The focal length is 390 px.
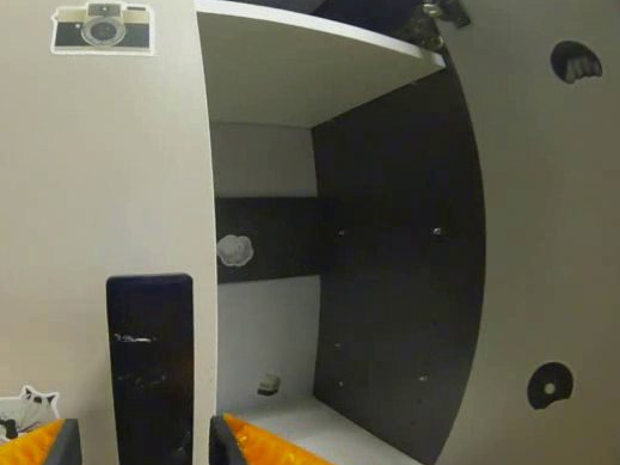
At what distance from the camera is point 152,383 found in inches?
4.48

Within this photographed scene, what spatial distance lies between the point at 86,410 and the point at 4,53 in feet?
0.640

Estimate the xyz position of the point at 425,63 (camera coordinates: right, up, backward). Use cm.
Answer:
(12.4, 16.6, -31.4)

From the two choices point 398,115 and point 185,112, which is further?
point 398,115

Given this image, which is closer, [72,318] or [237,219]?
[72,318]

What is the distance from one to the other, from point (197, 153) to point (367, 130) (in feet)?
1.017

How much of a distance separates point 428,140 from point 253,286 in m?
0.292

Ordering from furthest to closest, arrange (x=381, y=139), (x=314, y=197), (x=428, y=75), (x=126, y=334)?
(x=314, y=197) > (x=381, y=139) > (x=428, y=75) > (x=126, y=334)

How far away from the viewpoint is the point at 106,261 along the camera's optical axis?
0.138 metres

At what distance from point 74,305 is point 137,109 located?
4.00 inches

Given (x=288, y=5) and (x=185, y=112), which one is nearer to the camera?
(x=185, y=112)

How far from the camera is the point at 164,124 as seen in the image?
0.504 feet

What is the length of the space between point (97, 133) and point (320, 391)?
1.693 ft

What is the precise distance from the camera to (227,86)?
348mm

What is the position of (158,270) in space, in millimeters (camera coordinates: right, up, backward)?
(-63, -18, -149)

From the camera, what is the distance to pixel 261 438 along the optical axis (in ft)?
0.394

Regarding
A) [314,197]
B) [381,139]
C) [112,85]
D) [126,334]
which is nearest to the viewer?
[126,334]

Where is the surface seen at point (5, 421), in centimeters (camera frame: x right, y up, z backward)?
(-12.4, -10.1, -11.0)

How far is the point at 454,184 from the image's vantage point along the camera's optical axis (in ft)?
1.102

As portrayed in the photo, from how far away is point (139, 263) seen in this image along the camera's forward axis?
145 mm

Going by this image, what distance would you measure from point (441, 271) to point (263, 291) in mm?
239

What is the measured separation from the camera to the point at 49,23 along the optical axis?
0.125 m

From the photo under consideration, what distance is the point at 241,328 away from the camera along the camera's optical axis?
1.577 ft
